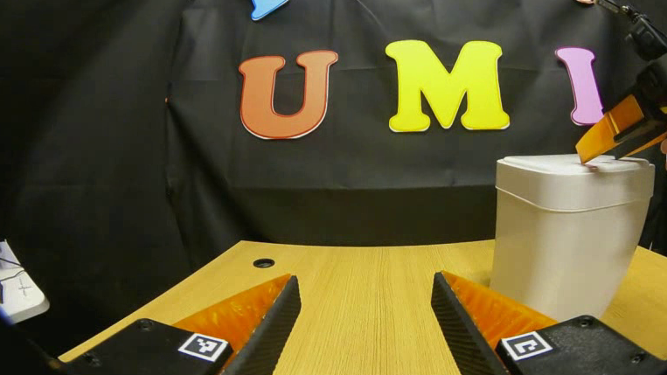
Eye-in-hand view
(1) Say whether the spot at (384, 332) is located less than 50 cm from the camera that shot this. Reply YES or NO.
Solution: YES
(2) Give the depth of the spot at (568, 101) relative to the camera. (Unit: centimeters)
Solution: roughly 55.6 cm
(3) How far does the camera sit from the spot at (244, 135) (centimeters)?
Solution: roughly 76.2 cm
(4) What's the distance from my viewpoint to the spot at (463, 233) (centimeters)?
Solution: roughly 68.1 cm
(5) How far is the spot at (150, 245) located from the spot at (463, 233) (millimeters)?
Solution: roughly 867 mm
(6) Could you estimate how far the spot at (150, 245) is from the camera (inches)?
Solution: roughly 25.8 in
